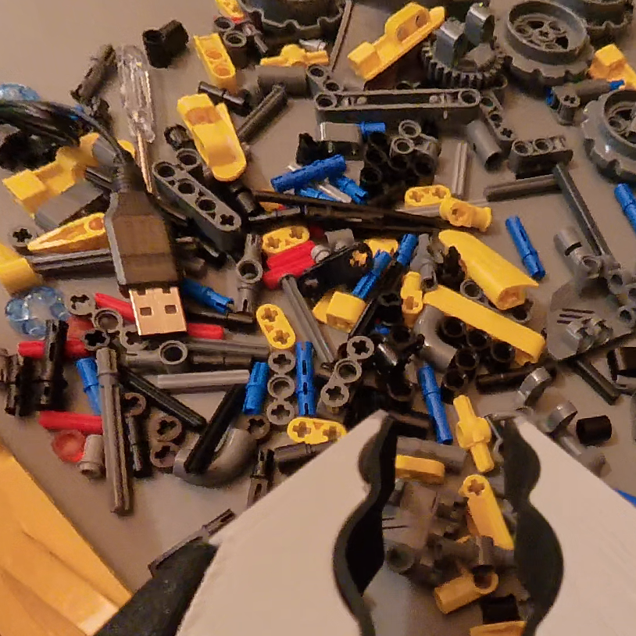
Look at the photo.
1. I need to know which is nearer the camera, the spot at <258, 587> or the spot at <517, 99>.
Pretty sure it's the spot at <258, 587>.
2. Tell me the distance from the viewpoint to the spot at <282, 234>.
Looks like 20.9 centimeters.
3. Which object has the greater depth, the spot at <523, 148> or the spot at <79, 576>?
I'd go with the spot at <523, 148>.
